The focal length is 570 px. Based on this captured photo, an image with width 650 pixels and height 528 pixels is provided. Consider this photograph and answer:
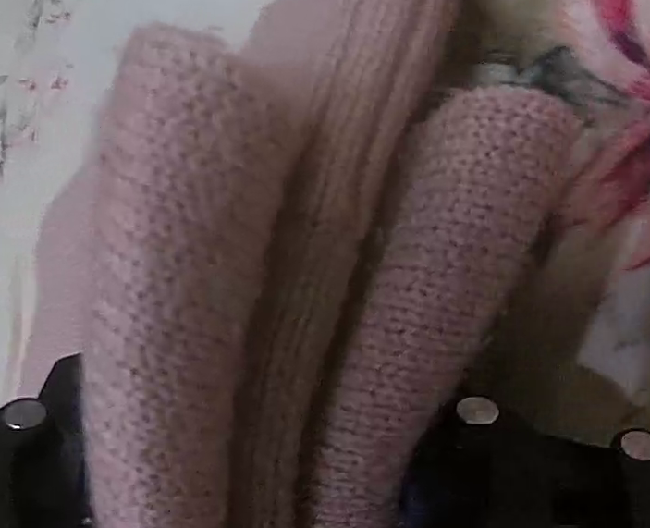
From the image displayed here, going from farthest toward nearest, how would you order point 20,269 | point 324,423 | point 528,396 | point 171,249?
1. point 20,269
2. point 528,396
3. point 324,423
4. point 171,249

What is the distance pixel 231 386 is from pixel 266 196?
0.99 inches

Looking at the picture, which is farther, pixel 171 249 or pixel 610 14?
pixel 610 14

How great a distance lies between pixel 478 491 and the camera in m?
0.08

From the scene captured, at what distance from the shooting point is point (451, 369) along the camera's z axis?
0.08 m

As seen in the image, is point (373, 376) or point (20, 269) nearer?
point (373, 376)

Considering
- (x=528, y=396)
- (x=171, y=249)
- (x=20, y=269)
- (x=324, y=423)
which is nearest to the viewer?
(x=171, y=249)

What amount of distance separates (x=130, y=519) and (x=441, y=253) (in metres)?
0.06

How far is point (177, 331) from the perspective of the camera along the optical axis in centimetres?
6.6

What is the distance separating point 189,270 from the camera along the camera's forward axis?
65 mm

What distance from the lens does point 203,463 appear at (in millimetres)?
71

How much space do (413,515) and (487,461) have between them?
0.057ft

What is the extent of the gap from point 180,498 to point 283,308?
0.03 meters

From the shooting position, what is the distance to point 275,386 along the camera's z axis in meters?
0.08

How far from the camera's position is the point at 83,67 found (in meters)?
0.41

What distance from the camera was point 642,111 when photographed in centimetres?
9.3

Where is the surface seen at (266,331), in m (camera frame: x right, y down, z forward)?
(-0.008, 0.009, 0.079)

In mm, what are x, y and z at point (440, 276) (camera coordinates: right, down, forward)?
(16, 2, 78)

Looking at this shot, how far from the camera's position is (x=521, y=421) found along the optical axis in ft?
0.28

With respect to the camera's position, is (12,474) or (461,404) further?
(461,404)

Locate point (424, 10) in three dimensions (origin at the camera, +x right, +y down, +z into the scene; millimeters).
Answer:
(17, -41, 86)

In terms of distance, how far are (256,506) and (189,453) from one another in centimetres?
1.9

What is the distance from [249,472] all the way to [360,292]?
0.03 metres
